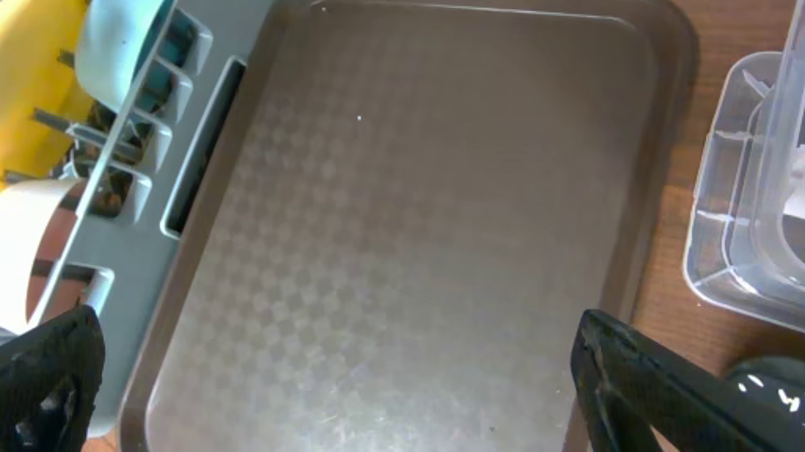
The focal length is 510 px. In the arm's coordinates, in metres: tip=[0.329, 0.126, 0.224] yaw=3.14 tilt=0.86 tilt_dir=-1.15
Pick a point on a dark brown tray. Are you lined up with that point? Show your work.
Dark brown tray: pixel (424, 209)
Going straight down, the gripper lands at: (506, 349)
Gap right in the picture ~ -0.043 m
Gap up in the picture ~ 0.086 m
Picture right, in the arm's axes = (cos(yaw), sin(yaw)) = (cos(3.14), sin(3.14)) = (-1.000, 0.002)
Picture up, in the arm's axes = (-sin(yaw), cos(yaw)) = (-0.002, -1.000)
Move = gap right * picture right + gap up * picture up = -0.043 * (-1.000, 0.002) + 0.086 * (-0.002, -1.000) = (0.043, -0.086) m
Target = tip + move = (0.329, 0.126) + (0.043, -0.086) = (0.372, 0.040) m
Distance to move = sqrt(0.043**2 + (-0.086)**2) = 0.096 m
Lined up (within 0.02 m)? 0.096 >= 0.02, so no
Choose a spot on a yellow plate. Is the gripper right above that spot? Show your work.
Yellow plate: pixel (16, 82)
Going straight down, the gripper lands at: (506, 349)
Gap right in the picture ~ -0.276 m
Gap up in the picture ~ 0.166 m
Picture right, in the arm's axes = (cos(yaw), sin(yaw)) = (cos(3.14), sin(3.14)) = (-1.000, 0.002)
Picture up, in the arm's axes = (-sin(yaw), cos(yaw)) = (-0.002, -1.000)
Move = gap right * picture right + gap up * picture up = -0.276 * (-1.000, 0.002) + 0.166 * (-0.002, -1.000) = (0.276, -0.167) m
Target = tip + move = (0.329, 0.126) + (0.276, -0.167) = (0.605, -0.041) m
Distance to move = sqrt(0.276**2 + (-0.167)**2) = 0.323 m
Lined up (within 0.02 m)? 0.323 >= 0.02, so no
